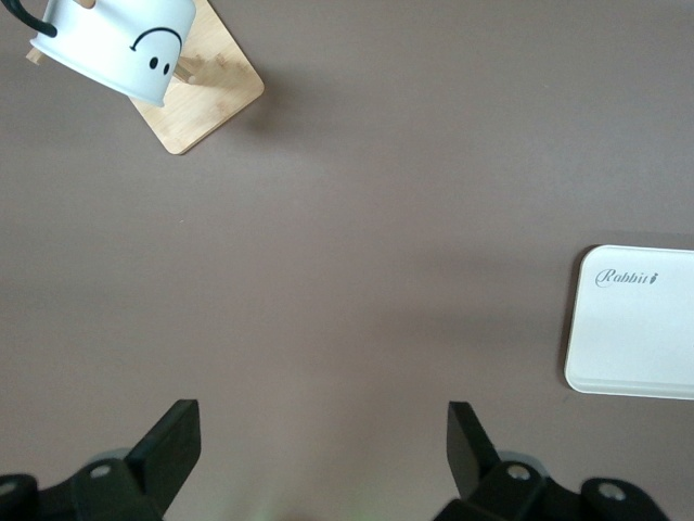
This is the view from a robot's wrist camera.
**Which gripper-frame move puts the fingers right at the black handle? Answer in m. Number only. Positive means right and up and forward.**
(-0.188, +0.206, +0.118)

